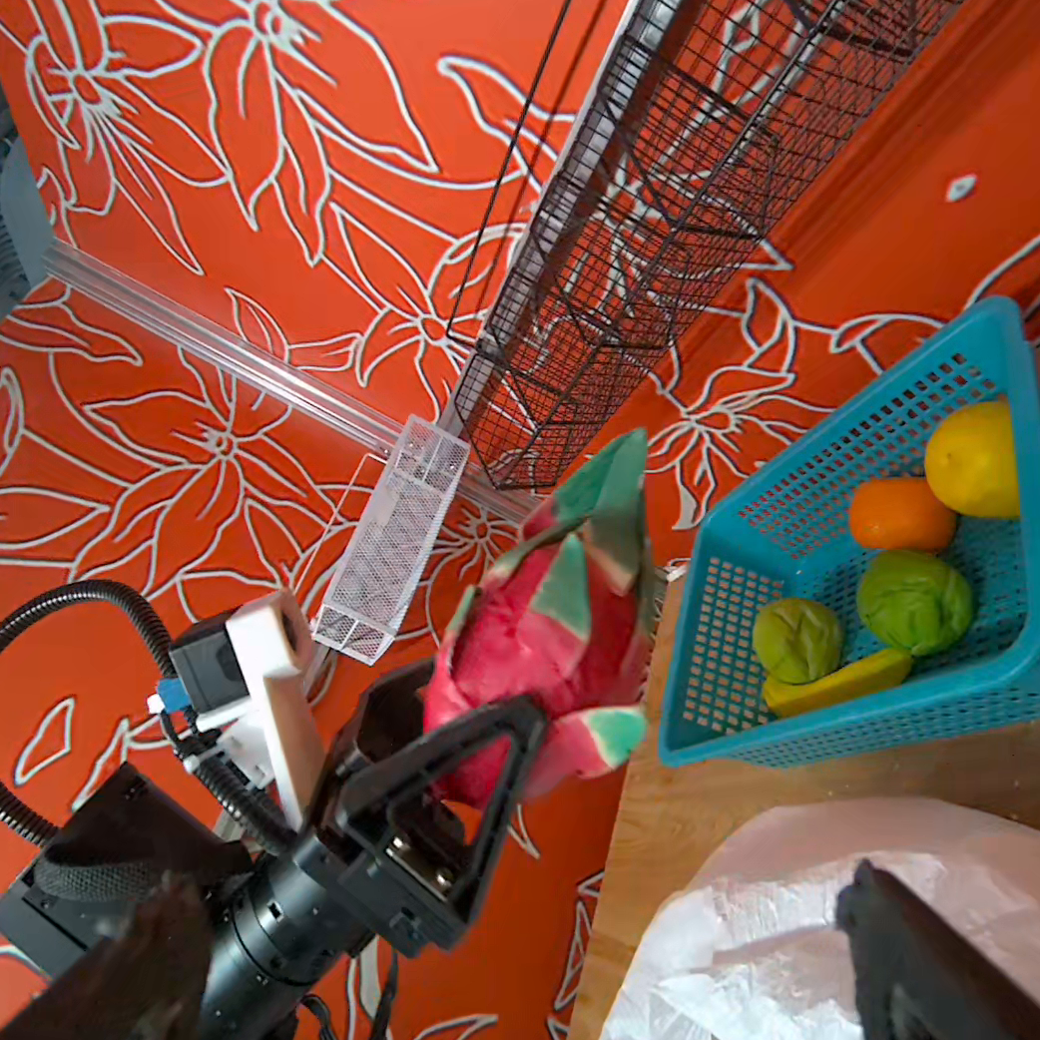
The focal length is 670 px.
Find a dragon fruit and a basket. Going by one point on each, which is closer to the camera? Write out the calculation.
Dragon fruit: pixel (554, 627), depth ≈ 26.0 cm
Basket: pixel (1033, 660), depth ≈ 31.2 cm
Compare the depths: 26.0 < 31.2
Closer: dragon fruit
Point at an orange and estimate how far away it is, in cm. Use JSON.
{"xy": [900, 519], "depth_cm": 50.4}
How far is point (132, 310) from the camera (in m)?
0.888
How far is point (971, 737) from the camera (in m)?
0.441
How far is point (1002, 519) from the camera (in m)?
0.458
